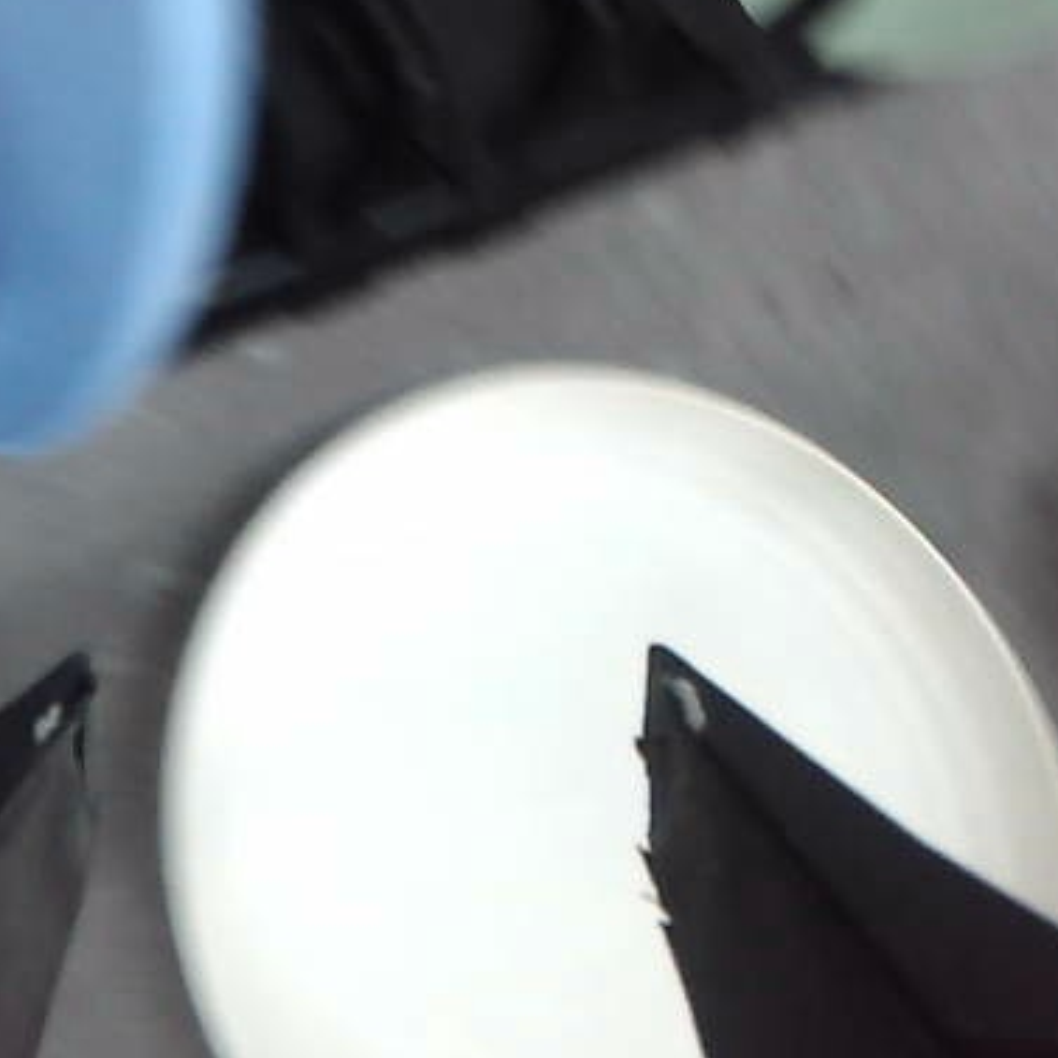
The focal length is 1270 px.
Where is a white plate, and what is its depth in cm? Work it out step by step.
Pixel: (408, 795)
Opposite edges: (164, 839), (974, 601)
Apparent size = sqrt((974 - 164)**2 + (839 - 601)**2) = 844 px
Real size ~ 20.4 cm
Distance from the camera = focal length * real size / apparent size = 1270 * 20.4 / 844 = 30.7 cm
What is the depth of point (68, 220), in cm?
22.9
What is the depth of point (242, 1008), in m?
0.26
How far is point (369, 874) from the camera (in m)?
0.28
